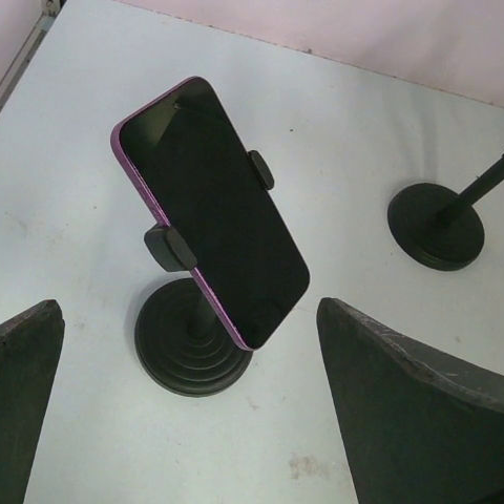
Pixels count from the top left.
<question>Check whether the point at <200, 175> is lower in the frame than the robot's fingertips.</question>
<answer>No.</answer>
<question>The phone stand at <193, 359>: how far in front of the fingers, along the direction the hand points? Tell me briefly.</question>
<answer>Something like 103 mm.</answer>
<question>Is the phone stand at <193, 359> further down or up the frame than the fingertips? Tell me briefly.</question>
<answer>The phone stand at <193, 359> is further down in the frame.</answer>
